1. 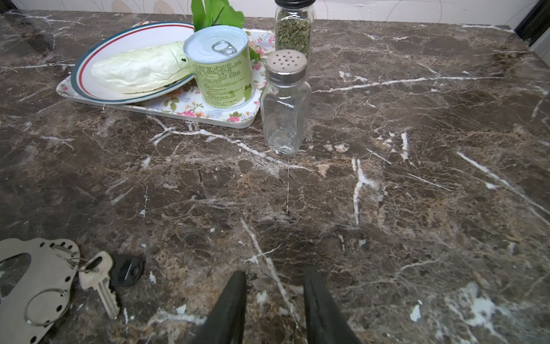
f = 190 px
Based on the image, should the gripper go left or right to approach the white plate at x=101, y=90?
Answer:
left
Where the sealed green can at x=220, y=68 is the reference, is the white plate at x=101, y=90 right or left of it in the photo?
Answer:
left
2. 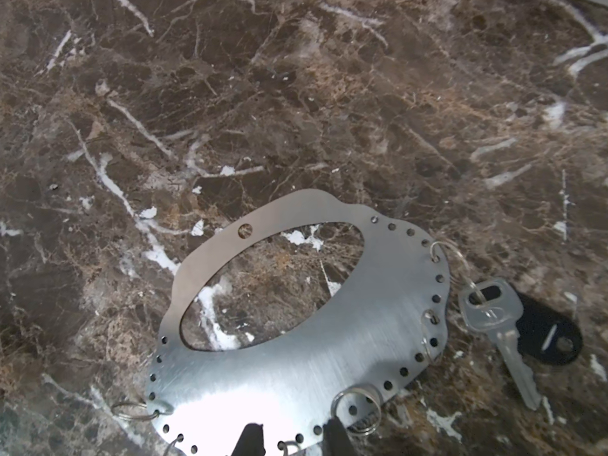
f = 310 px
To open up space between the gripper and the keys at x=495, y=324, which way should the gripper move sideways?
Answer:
left
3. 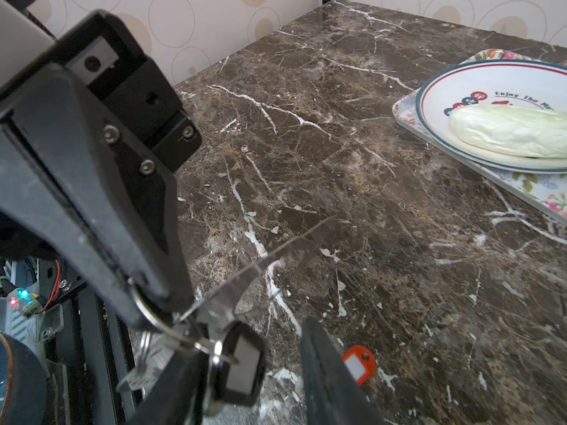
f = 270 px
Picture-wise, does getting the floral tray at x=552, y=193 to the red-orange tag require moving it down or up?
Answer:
down
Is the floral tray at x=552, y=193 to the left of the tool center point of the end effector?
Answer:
nope
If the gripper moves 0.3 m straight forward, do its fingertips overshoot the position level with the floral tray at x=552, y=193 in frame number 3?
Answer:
yep
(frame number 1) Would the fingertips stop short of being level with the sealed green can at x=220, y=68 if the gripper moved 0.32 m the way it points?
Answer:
nope
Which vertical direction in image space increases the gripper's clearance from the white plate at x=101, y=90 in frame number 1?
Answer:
down
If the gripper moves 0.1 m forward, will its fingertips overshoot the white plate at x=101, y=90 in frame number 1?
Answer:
nope
